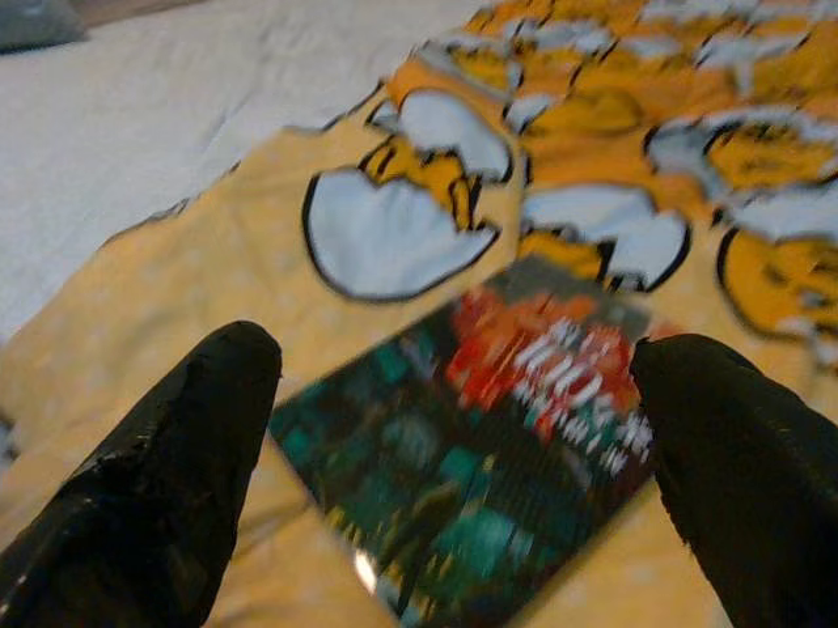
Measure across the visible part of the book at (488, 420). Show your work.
Physical size ≈ 13.7 cm
Endpoints: (425, 318), (571, 555)
Size in pixels = √((571 - 425)² + (555 - 318)²) = 278 px
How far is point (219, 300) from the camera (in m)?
0.301
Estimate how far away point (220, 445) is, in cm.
7.5
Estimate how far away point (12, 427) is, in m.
0.271
